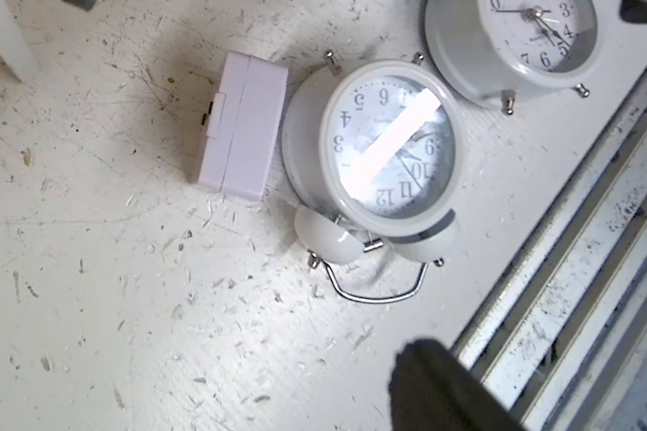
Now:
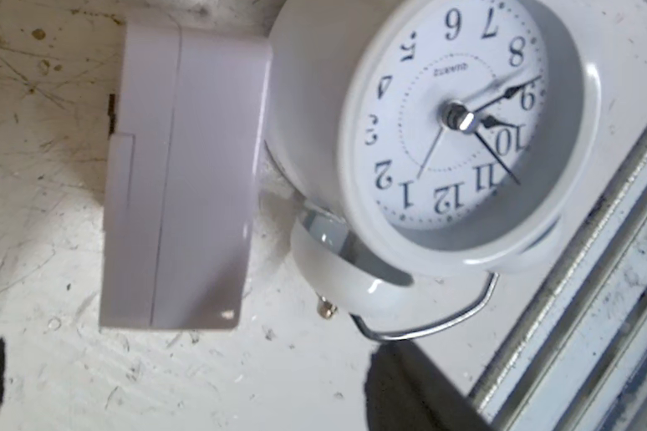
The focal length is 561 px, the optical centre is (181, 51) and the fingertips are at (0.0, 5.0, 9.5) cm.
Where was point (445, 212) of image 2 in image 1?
[383, 206]
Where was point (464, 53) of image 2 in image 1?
[390, 113]
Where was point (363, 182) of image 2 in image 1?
[334, 172]
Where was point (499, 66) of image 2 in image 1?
[410, 125]
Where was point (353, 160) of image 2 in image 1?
[328, 157]
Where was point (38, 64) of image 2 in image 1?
[168, 95]
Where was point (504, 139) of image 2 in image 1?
[416, 169]
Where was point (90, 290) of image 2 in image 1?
[173, 233]
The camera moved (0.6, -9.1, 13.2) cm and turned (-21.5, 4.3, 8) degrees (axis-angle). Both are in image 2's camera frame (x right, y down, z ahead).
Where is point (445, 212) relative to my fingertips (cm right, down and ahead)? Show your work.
In image 1: (383, 206)
Lens distortion: small
With the camera's turn undone = (383, 206) rotated by (21.5, -4.3, -8) degrees = (337, -34)
Disparity in y = -34 - 212 = -246 px
Pixels from centre = -34 - 51 = -85 px
Depth = (focal length · move down - pixels from centre · move ahead) / disparity = (561 · (-9.1) - (-85) · 13.2) / (-246) = (-5105.1 - (-1122)) / (-246) = -3983.1 / (-246) = 16.2 cm
Right of the camera ≈ 7.6 cm
Down from the camera ≈ 4.4 cm
From the fingertips = (right, down, depth) - fingertips = (7.6, 4.4, 16.2) - (0.0, 5.0, 9.5) = (7.6, -0.6, 6.7) cm
If I closed now, would that point be between the fingertips? no
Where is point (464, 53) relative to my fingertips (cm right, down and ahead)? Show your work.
In image 1: (390, 113)
Lens distortion: small
With the camera's turn undone = (390, 113) rotated by (21.5, -4.3, -8) degrees = (342, -127)
Disparity in y = -127 - 53 = -180 px
Pixels from centre = -127 - 51 = -178 px
Depth = (focal length · move down - pixels from centre · move ahead) / disparity = (561 · (-9.1) - (-178) · 13.2) / (-180) = (-5105.1 - (-2349.6)) / (-180) = -2755.5 / (-180) = 15.3 cm
Right of the camera = (x - centre x) · depth / focal length = (464 - 181) · 15.3 / 561 = 7.7 cm
Down from the camera = (y - centre y) · depth / focal length = (53 - 51) · 15.3 / 561 = 0.1 cm
From the fingertips = (right, down, depth) - fingertips = (7.7, 0.1, 15.3) - (0.0, 5.0, 9.5) = (7.7, -4.9, 5.8) cm
If I closed now, would that point be between the fingertips? no
